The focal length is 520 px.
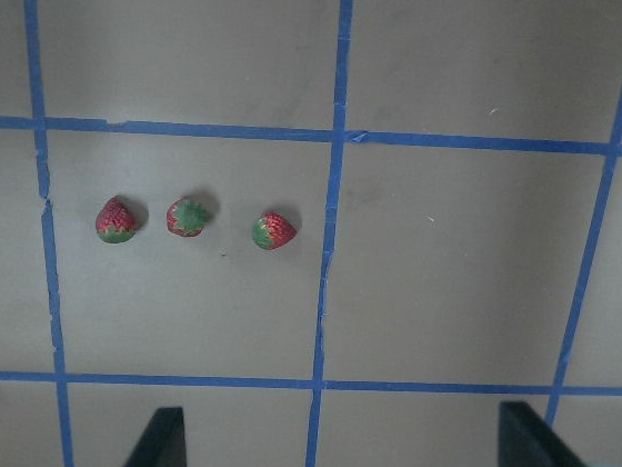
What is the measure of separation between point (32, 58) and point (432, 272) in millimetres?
373

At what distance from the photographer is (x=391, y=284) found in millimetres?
466

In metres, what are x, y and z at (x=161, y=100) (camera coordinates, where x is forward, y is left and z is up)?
(0.408, 0.119, 0.106)

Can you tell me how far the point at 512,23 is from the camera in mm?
404

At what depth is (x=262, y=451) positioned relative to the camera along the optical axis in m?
0.514

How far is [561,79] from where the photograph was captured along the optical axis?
16.49 inches

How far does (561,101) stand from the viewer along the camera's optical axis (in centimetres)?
42.4

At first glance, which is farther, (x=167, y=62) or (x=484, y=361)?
(x=484, y=361)

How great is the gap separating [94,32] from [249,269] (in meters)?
0.226

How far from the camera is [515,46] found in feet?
1.343

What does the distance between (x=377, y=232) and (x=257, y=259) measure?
0.108m

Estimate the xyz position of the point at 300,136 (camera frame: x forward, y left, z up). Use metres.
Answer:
(0.422, 0.009, 0.080)

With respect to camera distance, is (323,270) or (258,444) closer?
(323,270)

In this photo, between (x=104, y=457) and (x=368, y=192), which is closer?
(x=368, y=192)

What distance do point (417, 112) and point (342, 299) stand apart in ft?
0.573

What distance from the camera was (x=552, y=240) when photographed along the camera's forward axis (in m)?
0.461

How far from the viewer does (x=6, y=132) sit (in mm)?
409

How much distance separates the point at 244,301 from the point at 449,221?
19.4 cm

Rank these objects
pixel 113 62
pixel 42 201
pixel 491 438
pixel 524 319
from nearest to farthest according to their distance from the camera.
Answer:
pixel 113 62
pixel 42 201
pixel 524 319
pixel 491 438

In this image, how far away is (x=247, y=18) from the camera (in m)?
0.393

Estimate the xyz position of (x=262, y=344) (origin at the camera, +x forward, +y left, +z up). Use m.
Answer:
(0.478, 0.045, -0.102)

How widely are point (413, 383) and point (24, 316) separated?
36.4cm

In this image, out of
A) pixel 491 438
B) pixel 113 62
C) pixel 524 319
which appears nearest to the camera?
pixel 113 62
